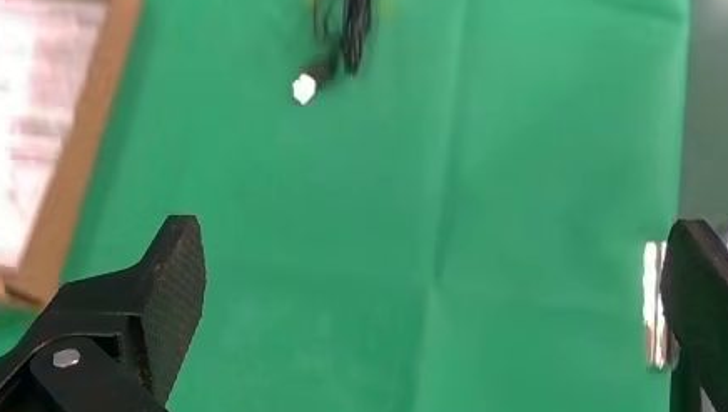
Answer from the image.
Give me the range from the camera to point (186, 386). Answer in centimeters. 44.0 centimeters
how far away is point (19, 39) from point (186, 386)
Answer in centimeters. 27.7 centimeters
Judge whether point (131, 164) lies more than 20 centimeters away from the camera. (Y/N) Y
